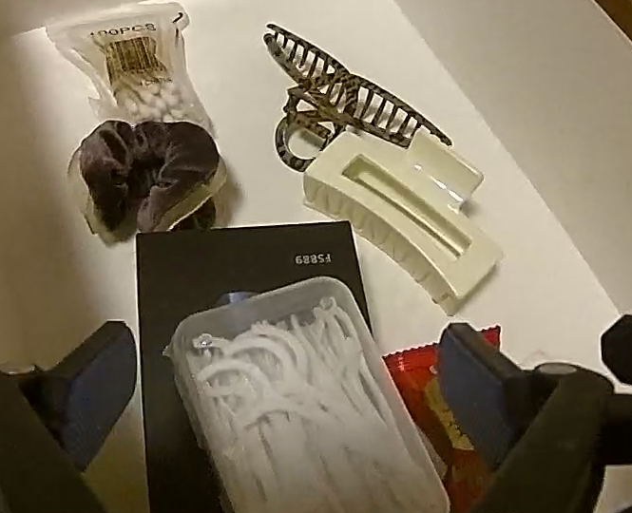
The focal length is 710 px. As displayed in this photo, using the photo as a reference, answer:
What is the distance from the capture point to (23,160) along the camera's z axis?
30.4cm

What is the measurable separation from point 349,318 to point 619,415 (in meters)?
0.125

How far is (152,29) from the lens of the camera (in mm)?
322

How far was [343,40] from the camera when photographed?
0.370 meters

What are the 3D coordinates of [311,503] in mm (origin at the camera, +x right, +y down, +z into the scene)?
(-1, 69, 189)

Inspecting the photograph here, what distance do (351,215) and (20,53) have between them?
0.626ft

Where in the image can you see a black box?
[247, 280]

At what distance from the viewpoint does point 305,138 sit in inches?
13.05

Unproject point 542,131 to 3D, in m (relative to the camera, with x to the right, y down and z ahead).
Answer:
(0.106, -0.056, 0.317)

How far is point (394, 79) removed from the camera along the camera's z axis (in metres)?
0.362

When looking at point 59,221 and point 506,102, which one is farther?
point 506,102

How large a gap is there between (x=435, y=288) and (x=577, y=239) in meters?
0.081

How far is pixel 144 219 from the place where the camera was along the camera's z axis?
0.866 ft

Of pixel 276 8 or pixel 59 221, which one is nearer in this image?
pixel 59 221

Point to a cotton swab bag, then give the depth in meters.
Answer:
(135, 72), 0.305 meters

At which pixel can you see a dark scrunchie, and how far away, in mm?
(151, 158), 276 mm

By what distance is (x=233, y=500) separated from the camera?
0.188 metres

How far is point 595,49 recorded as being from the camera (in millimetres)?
265

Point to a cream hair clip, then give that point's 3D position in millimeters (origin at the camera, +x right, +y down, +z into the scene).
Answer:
(401,217), at (34, -16, 286)

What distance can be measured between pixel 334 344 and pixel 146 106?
0.147m

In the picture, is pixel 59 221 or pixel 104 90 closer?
pixel 59 221
